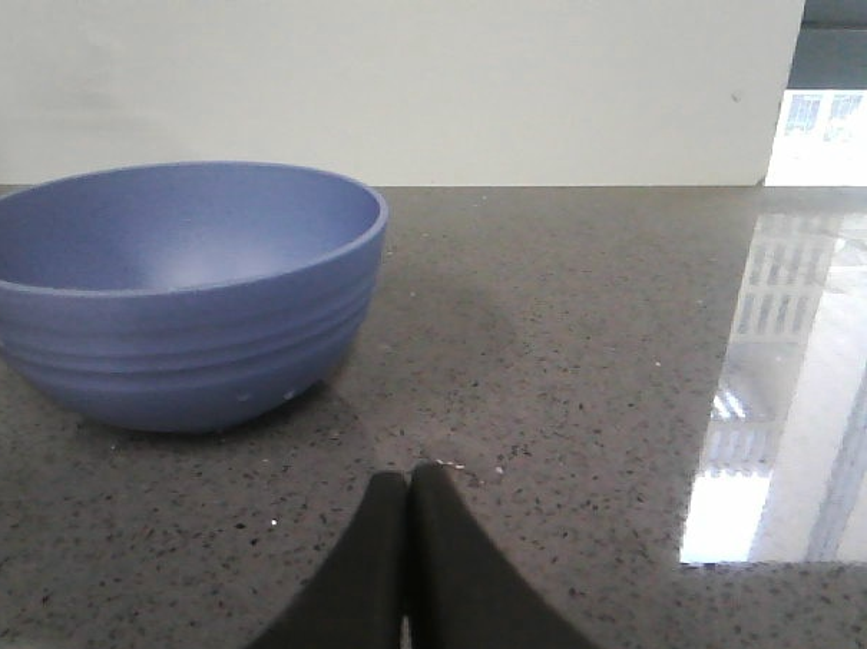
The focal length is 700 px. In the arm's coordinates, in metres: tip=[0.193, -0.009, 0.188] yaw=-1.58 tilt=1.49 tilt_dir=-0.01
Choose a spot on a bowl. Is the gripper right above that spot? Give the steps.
Bowl: at (176, 297)
Where the gripper would land: below the picture
Offset right in the picture ≈ -0.063 m
Offset up in the picture ≈ 0.084 m
Picture right, in the arm's axes = (cos(yaw), sin(yaw)) = (cos(-1.58), sin(-1.58)) = (-0.009, -1.000)
Picture up, in the arm's axes = (-sin(yaw), cos(yaw)) = (1.000, -0.009)
Move = offset right × picture right + offset up × picture up = -0.063 × (-0.009, -1.000) + 0.084 × (1.000, -0.009) = (0.085, 0.062) m
Goal = tip + move = (0.193, -0.009) + (0.085, 0.062) = (0.278, 0.053) m
Length of the move = √(0.085² + 0.062²) = 0.105 m
Lined up (within 0.02 m)? 0.105 ≥ 0.02, so no
